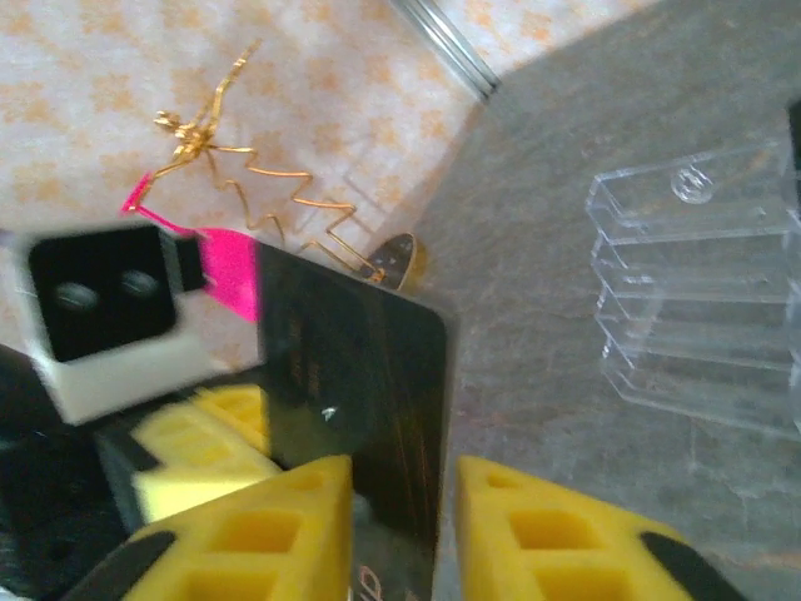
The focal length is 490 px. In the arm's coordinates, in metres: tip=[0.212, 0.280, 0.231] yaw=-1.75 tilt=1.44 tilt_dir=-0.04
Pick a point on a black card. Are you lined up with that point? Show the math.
Black card: pixel (357, 359)
Going straight down, the gripper lands at: (407, 480)
Gap right in the image ~ 0.013 m (as if seen from straight overhead; perspective puts the point's pixel left of the landing spot)
Gap up in the image ~ 0.006 m
Image right, in the arm's axes = (cos(yaw), sin(yaw)) = (cos(-1.75), sin(-1.75)) = (-0.178, -0.984)
Image up, in the arm's axes = (-sin(yaw), cos(yaw)) = (0.984, -0.178)
Move = gap right * image right + gap up * image up = 0.013 * (-0.178, -0.984) + 0.006 * (0.984, -0.178) = (0.004, -0.014) m
New position = tip + move = (0.212, 0.280) + (0.004, -0.014) = (0.216, 0.266) m
Length of the move = sqrt(0.004**2 + (-0.014)**2) = 0.015 m
Lined up (within 0.02 m)? 0.015 < 0.02, so yes
